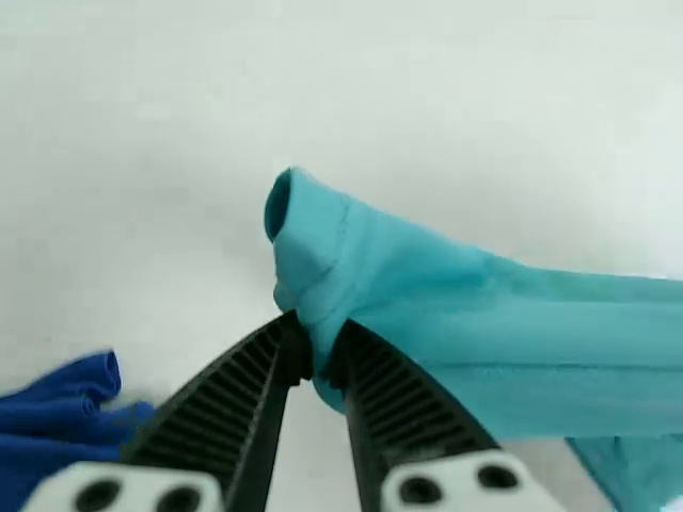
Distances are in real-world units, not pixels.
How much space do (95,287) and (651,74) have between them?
16.94 inches

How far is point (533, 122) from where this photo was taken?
35.2cm

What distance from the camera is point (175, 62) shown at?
380 millimetres

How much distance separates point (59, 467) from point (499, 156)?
1.131 feet

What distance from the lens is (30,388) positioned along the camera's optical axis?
31.6 cm

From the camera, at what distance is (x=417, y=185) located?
1.131 ft

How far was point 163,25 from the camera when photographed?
39.0 centimetres

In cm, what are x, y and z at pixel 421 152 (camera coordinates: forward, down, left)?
(35.1, -7.6, -5.8)

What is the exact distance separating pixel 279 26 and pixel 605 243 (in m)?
0.293

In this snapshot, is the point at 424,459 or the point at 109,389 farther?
the point at 109,389

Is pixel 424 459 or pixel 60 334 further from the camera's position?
pixel 60 334

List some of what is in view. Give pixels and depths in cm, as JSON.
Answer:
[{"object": "crumpled blue shirt", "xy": [59, 417], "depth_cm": 28.4}]

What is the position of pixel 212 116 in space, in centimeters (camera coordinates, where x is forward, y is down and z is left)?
(36.6, -10.6, 9.7)

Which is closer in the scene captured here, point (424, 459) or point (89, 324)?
point (424, 459)

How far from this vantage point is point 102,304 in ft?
1.095

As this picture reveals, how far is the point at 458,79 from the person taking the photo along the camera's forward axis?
363 mm

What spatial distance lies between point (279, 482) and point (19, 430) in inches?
6.26

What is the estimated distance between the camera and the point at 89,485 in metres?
0.071
